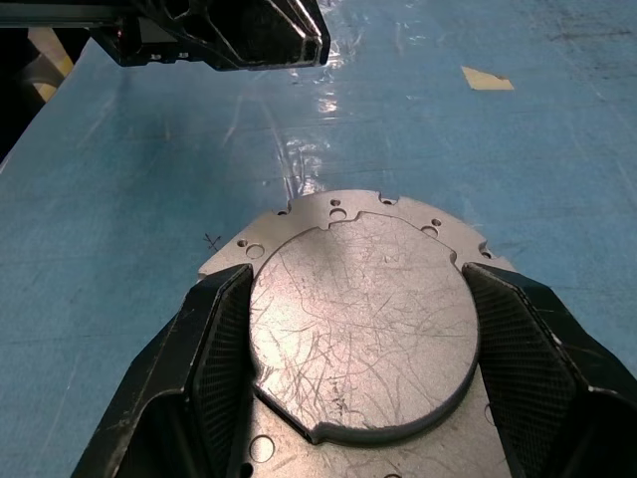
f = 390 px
1. More than 20 cm between the camera and the surface at column 167, row 19?
no
2. What's the difference between how far the surface at column 366, row 28 is and how far the surface at column 520, row 259 is from the camera (centimetres)? Use a full sentence.
Relative to the camera, the surface at column 366, row 28 is deeper than the surface at column 520, row 259 by 12 cm.
3. Report the point-to-point distance between the surface at column 167, row 19 and the surface at column 465, row 181. (Unit: centimetres) Use a full sentence.
A straight line from the surface at column 167, row 19 to the surface at column 465, row 181 would be 13 cm long.
4. Give me the depth of the surface at column 547, row 230. (Unit: centimetres) Use a full sentence.
The estimated depth of the surface at column 547, row 230 from the camera is 15 cm.
5. distance from camera to the surface at column 465, row 181 (centimetres)? Use a full sentence.
In camera coordinates, the surface at column 465, row 181 has a depth of 17 cm.
6. How far are the surface at column 366, row 28 and the surface at column 442, row 430 from each other (centimetres)? Use a full sentence.
The 3D distance between the surface at column 366, row 28 and the surface at column 442, row 430 comes to 26 cm.
